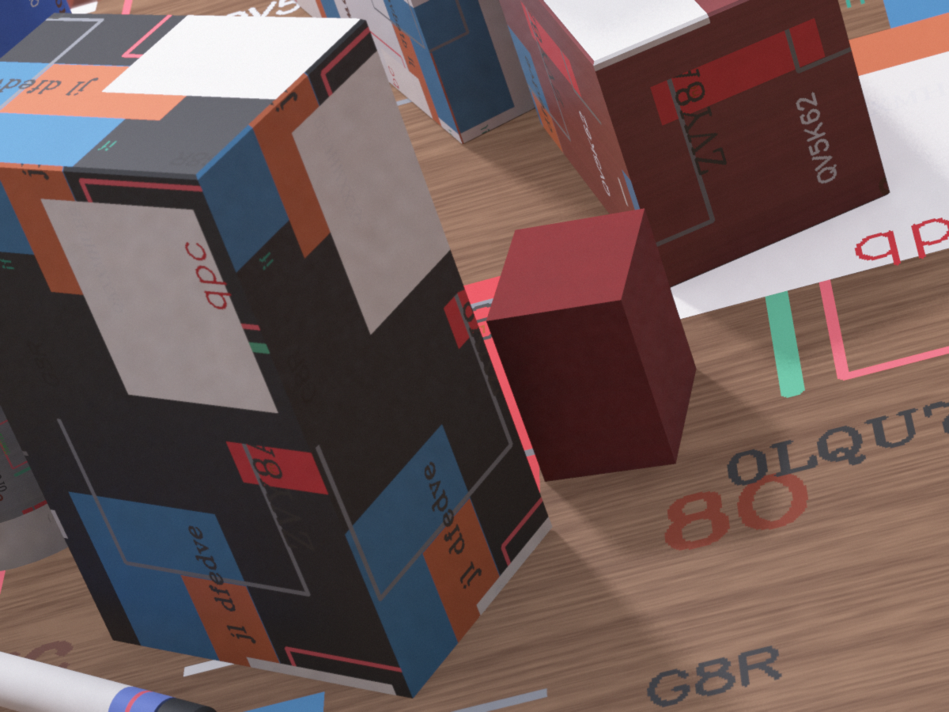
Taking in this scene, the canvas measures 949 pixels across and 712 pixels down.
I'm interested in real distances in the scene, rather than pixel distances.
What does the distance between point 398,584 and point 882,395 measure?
5.40 inches

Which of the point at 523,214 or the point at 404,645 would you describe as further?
the point at 523,214

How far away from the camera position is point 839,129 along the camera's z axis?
796 mm

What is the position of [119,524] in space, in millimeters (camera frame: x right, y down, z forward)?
(-86, 41, 711)

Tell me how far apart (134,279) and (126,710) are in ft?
0.375

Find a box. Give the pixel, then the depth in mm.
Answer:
(249, 348), 639 mm

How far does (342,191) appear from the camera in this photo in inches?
25.65

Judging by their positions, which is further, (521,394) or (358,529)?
(521,394)

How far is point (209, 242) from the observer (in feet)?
2.048

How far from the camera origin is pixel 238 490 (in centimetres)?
67.4

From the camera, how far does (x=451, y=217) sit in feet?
2.871

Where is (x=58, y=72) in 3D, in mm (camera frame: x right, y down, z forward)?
(-96, -65, 679)

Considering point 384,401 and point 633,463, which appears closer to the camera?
point 384,401

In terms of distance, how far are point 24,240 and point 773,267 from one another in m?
0.228

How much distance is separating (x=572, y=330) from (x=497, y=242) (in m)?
0.141

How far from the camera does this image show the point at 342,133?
650 millimetres

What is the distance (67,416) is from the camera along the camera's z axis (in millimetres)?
694

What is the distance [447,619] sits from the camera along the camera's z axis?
696 mm
